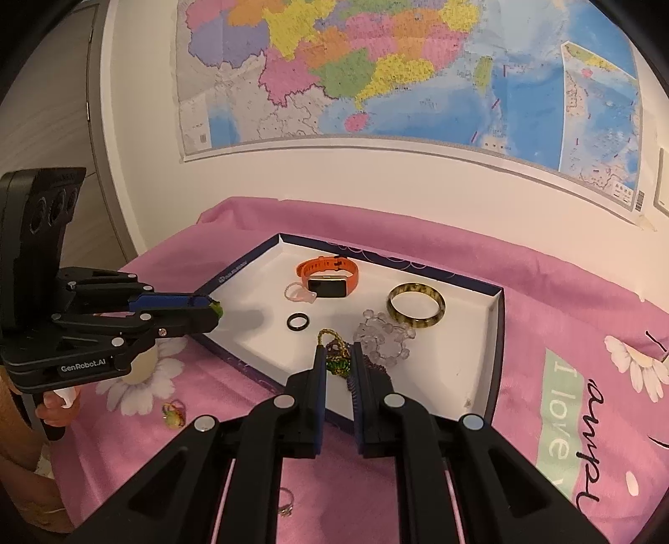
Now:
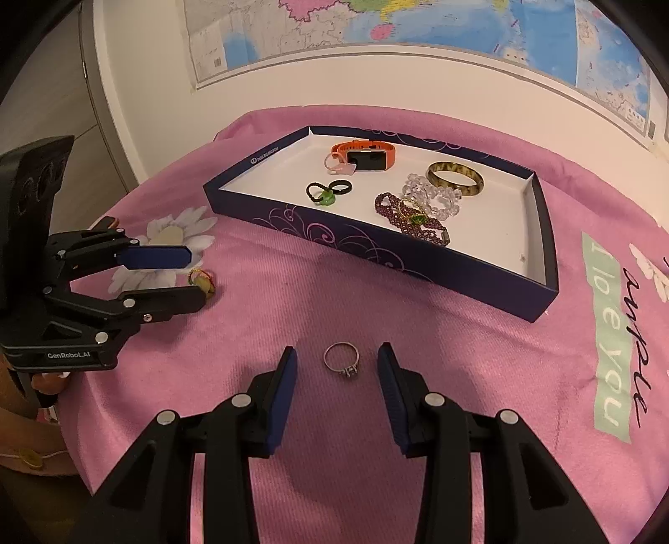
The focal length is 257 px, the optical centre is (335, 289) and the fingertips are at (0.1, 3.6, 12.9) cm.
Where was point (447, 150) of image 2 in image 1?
[411, 270]
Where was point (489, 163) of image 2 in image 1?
[454, 282]
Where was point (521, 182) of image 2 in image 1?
[488, 299]
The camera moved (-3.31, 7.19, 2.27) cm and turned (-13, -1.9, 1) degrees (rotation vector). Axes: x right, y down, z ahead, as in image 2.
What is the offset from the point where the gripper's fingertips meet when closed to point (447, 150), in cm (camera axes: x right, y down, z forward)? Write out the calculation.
In image 1: (411, 270)
Lens distortion: too large to triangulate
Depth ≈ 24.0 cm
Right of the camera ≈ 12.6 cm
Down from the camera ≈ -15.7 cm
Offset = (right, down, depth) − fingertips = (12.6, -15.7, 24.0) − (0.1, 3.6, 12.9) = (12.5, -19.3, 11.1) cm
Between the fingers? no
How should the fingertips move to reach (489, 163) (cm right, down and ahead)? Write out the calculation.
In image 1: (454, 282)
Lens distortion: too large to triangulate
Depth ≈ 22.1 cm
Right of the camera ≈ 16.9 cm
Down from the camera ≈ -13.9 cm
Offset = (right, down, depth) − fingertips = (16.9, -13.9, 22.1) − (0.1, 3.6, 12.9) = (16.8, -17.5, 9.2) cm
Between the fingers? no
